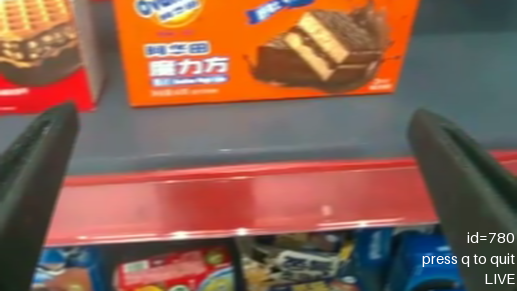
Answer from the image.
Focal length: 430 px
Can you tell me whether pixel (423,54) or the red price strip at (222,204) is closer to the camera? The red price strip at (222,204) is the nearer one.
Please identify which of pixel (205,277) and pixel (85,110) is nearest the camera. The nearer one is pixel (85,110).
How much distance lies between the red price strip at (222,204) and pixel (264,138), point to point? That's roughly 4 centimeters.
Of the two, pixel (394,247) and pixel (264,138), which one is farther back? Pixel (394,247) is further away.
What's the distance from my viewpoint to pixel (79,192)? Roughly 22 centimeters from the viewpoint.
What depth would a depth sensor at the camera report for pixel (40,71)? The depth is 23 centimeters.
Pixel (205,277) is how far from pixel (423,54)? 33 centimeters or so.
